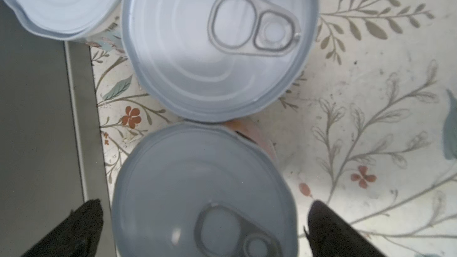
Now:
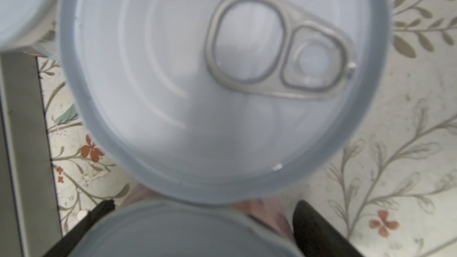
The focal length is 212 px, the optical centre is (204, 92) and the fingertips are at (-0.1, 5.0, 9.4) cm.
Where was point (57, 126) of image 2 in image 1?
[104, 101]
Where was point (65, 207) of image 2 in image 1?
[110, 163]
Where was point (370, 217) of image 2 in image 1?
[352, 172]
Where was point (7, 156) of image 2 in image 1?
[72, 120]
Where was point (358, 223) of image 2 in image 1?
[341, 176]
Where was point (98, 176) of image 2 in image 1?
[134, 139]
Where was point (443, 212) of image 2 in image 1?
[414, 167]
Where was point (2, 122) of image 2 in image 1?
[69, 93]
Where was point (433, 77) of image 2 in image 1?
[402, 54]
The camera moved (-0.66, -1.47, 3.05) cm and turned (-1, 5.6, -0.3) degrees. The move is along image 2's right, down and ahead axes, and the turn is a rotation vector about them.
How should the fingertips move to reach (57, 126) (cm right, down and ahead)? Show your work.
Same point in image 1: (104, 101)
Lens distortion: small
Corrected for the turn = (104, 101) rotated by (1, -5.6, 0.3) degrees = (77, 97)
Disparity in y = 97 - 126 = -29 px
Pixels from centre = 97 - 92 = 5 px
Depth = (focal length × move down - pixels from centre × move ahead) / disparity = (212 × (-1.47) - 5 × 3.05) / (-29) = (-311.64 - 15.25) / (-29) = -326.89 / (-29) = 11.3 cm
Right of the camera = (x - centre x) × depth / focal length = (57 - 204) × 11.3 / 212 = -7.8 cm
Down from the camera = (y - centre y) × depth / focal length = (126 - 92) × 11.3 / 212 = 1.8 cm
From the fingertips = (right, down, depth) - fingertips = (-7.8, 1.8, 11.3) - (-0.1, 5.0, 9.4) = (-7.7, -3.2, 1.9) cm
If I closed now, would that point be between the fingertips? no
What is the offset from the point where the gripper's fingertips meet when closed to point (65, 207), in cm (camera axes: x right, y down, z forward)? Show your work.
Same point in image 1: (110, 163)
Lens distortion: small
Corrected for the turn = (110, 163) rotated by (1, -5.6, 0.3) degrees = (84, 162)
Disparity in y = 162 - 207 = -45 px
Pixels from centre = 162 - 92 = 70 px
Depth = (focal length × move down - pixels from centre × move ahead) / disparity = (212 × (-1.47) - 70 × 3.05) / (-45) = (-311.64 - 213.5) / (-45) = -525.14 / (-45) = 11.7 cm
Right of the camera ≈ -7.7 cm
Down from the camera ≈ 6.0 cm
From the fingertips = (right, down, depth) - fingertips = (-7.7, 6.0, 11.7) - (-0.1, 5.0, 9.4) = (-7.6, 1.0, 2.3) cm
If I closed now, would that point be between the fingertips? no
